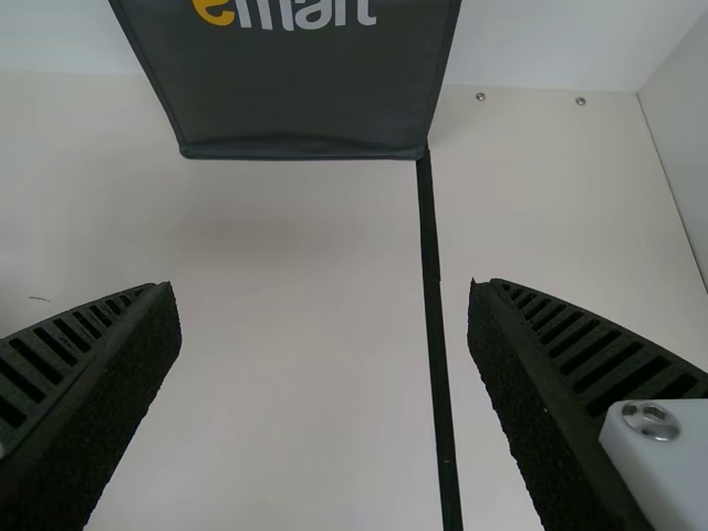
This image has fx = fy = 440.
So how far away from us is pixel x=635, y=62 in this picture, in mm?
about 559 millimetres

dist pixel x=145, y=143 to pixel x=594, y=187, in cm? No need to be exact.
about 56 centimetres

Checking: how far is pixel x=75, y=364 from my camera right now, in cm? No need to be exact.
about 8 centimetres

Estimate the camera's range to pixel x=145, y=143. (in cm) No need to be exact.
about 53 centimetres

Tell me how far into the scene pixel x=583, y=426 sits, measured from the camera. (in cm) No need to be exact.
about 7 centimetres

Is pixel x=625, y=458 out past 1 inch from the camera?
yes

